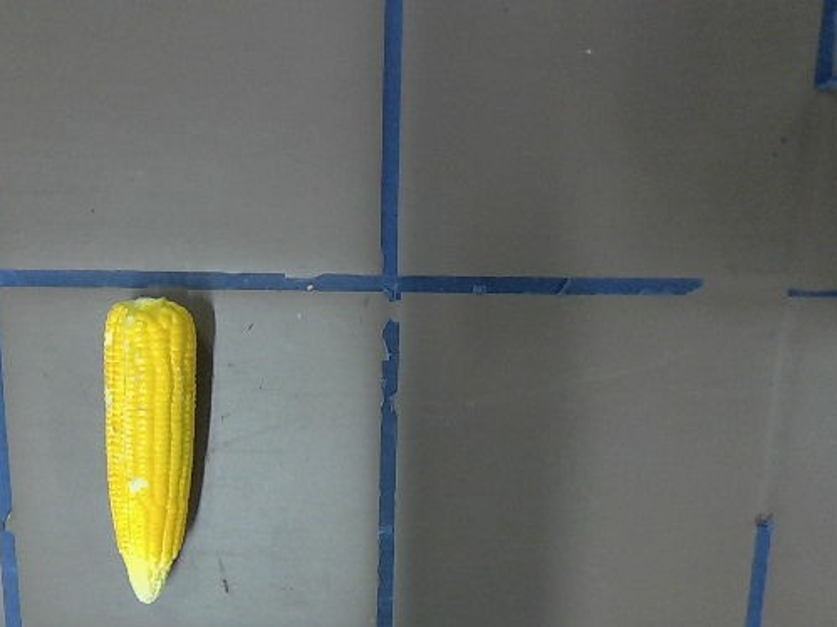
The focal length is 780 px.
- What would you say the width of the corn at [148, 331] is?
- 47 mm
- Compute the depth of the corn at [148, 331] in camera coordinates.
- 421 mm
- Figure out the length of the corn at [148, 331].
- 183 mm
